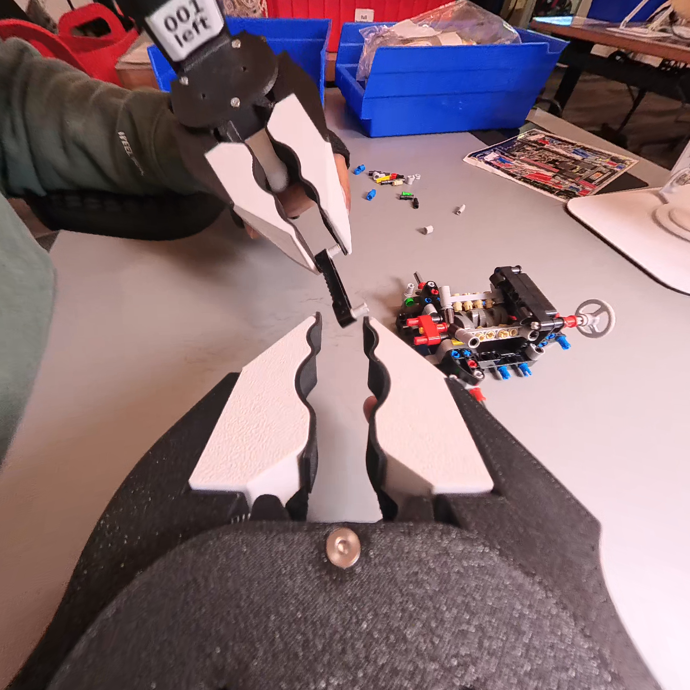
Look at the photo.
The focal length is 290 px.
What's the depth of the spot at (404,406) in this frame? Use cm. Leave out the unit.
8.3

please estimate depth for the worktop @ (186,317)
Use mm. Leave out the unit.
230

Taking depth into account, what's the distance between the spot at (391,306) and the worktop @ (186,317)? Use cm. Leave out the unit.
16.5

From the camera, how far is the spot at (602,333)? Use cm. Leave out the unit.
17.6

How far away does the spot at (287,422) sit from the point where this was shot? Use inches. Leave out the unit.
3.1

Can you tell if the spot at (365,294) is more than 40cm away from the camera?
no

